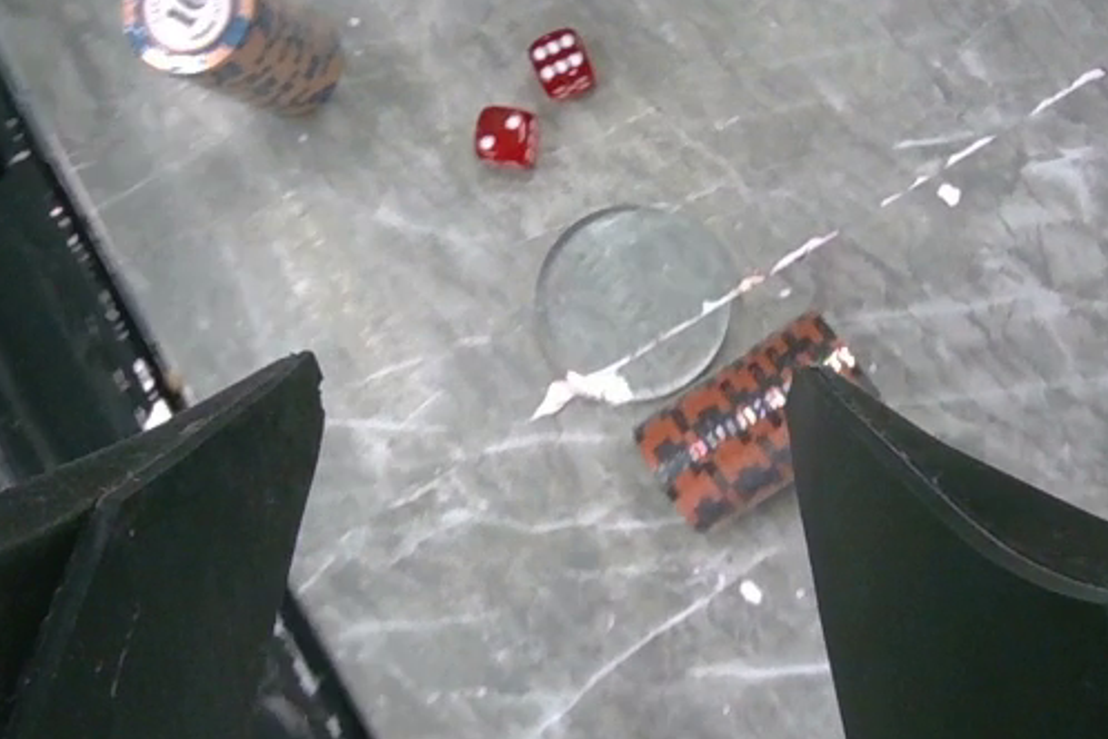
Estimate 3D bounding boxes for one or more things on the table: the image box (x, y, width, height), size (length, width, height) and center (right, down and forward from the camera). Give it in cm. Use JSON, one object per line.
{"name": "red die", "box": [530, 29, 66, 71], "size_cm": [1.9, 1.7, 1.7], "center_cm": [0.4, -9.8, 30.9]}

